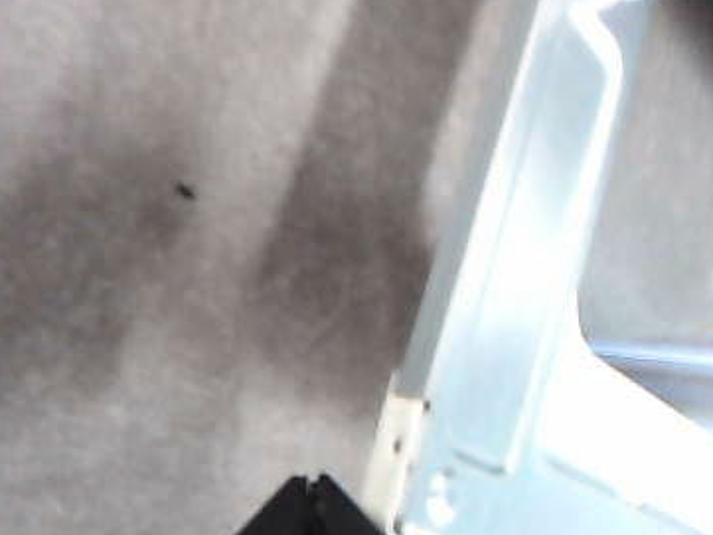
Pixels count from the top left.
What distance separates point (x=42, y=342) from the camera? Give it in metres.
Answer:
approx. 0.131 metres
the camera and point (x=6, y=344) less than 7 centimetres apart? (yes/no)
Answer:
no
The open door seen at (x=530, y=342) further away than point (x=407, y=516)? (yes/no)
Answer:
yes
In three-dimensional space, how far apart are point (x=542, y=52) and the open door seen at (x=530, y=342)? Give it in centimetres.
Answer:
approx. 5.0 centimetres
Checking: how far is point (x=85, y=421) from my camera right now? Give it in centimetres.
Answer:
approx. 13.6 centimetres
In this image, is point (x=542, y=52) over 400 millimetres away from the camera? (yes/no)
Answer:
no
